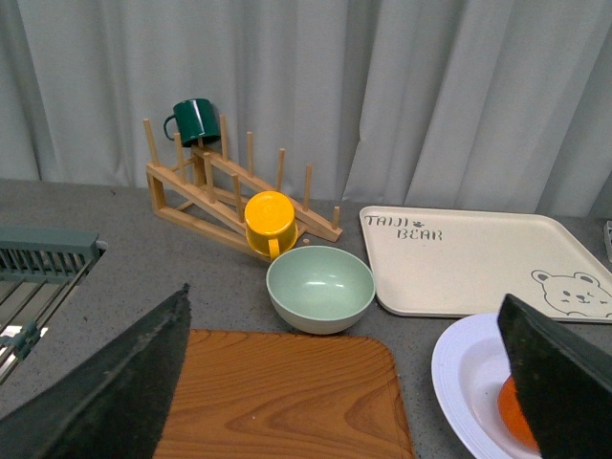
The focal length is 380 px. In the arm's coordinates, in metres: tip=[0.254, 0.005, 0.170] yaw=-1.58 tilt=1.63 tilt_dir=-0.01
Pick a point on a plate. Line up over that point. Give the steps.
Plate: pixel (464, 374)
Going straight down, the gripper lands: below the picture
Offset right in the picture ≈ 0.173 m
Offset up in the picture ≈ 0.222 m
Picture right, in the arm's axes = (cos(yaw), sin(yaw)) = (cos(-1.58), sin(-1.58)) = (-0.009, -1.000)
Picture up, in the arm's axes = (-sin(yaw), cos(yaw)) = (1.000, -0.009)
Move = offset right * picture right + offset up * picture up = 0.173 * (-0.009, -1.000) + 0.222 * (1.000, -0.009) = (0.220, -0.175) m
New position = tip + move = (0.254, 0.005) + (0.220, -0.175) = (0.474, -0.170) m
Length of the move = sqrt(0.220^2 + (-0.175)^2) = 0.281 m
Already lined up (within 0.02 m)? 0.281 >= 0.02, so no
